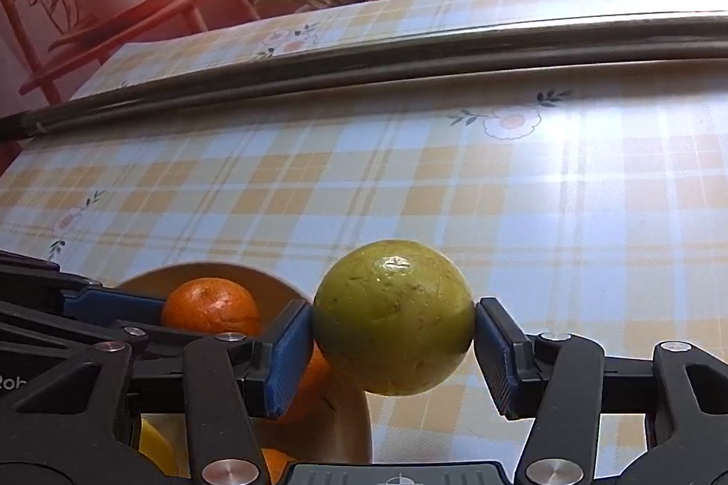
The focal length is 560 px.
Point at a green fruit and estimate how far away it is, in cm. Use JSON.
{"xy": [392, 307], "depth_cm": 13.5}
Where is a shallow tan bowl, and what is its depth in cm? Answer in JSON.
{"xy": [335, 434], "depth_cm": 18.4}
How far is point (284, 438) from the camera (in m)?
0.19
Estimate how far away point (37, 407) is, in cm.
6.4
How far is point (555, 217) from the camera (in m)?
0.24
